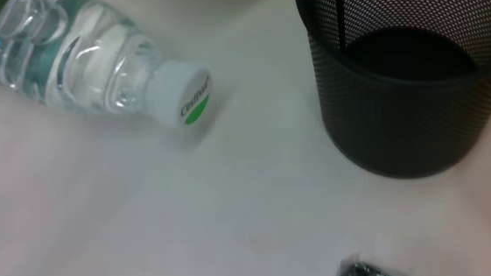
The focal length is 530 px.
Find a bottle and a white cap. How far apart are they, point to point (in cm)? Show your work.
Bottle: at (70, 52), depth ≈ 24.7 cm
White cap: at (178, 89), depth ≈ 23.9 cm
Gap in the image plane ≈ 5.4 cm
Depth gap = 24.7 − 23.9 = 0.8 cm
Distance = √(gap in the image plane² + depth gap²) = √(5.4² + 0.8²) = 5.5 cm
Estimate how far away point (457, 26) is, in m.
0.252
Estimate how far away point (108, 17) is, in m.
0.257
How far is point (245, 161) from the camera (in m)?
0.265
